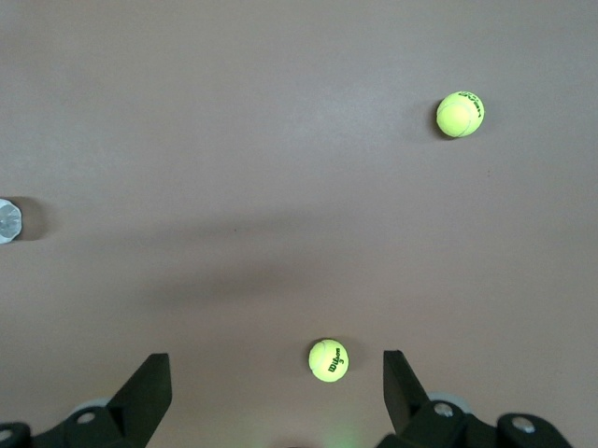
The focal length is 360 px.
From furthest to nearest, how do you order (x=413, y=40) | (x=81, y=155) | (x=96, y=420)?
1. (x=81, y=155)
2. (x=413, y=40)
3. (x=96, y=420)

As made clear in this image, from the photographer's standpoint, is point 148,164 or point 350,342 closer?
point 148,164

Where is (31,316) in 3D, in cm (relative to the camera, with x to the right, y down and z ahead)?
(-49.1, 16.7, 65.2)

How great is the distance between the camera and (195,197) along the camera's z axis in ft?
1.998

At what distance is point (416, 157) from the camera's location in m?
0.592

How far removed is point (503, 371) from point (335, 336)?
31.7cm

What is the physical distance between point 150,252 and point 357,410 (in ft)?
1.568

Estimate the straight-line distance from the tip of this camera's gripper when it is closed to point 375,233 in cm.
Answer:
47.4

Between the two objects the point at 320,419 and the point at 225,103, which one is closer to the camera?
the point at 225,103

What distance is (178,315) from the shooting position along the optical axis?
25.50 inches

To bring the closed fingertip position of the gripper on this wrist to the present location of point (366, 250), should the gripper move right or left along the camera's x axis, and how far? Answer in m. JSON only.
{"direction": "right", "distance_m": 0.123}

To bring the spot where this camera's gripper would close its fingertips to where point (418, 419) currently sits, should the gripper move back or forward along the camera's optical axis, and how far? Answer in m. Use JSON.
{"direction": "back", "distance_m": 0.060}

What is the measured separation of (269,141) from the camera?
1.938 ft

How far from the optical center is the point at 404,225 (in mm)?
612

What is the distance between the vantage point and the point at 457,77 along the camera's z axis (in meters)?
0.568

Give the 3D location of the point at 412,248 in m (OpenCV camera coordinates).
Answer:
(0.191, 0.040, 0.620)

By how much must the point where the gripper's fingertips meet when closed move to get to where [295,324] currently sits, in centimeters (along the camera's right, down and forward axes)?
(0.1, 11.8, 48.4)

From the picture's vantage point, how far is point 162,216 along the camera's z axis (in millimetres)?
616

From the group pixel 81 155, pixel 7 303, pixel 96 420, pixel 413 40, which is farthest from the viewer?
pixel 7 303

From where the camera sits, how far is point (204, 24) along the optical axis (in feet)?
1.835

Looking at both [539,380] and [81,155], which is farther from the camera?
[539,380]

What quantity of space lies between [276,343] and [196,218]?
0.264m

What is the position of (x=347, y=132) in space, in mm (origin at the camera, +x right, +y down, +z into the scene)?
(74, -152, 586)

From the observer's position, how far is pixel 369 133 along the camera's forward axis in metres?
0.586

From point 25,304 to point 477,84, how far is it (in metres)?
0.865

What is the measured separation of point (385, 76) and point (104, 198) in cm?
50.7

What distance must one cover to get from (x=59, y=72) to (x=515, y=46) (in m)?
0.724
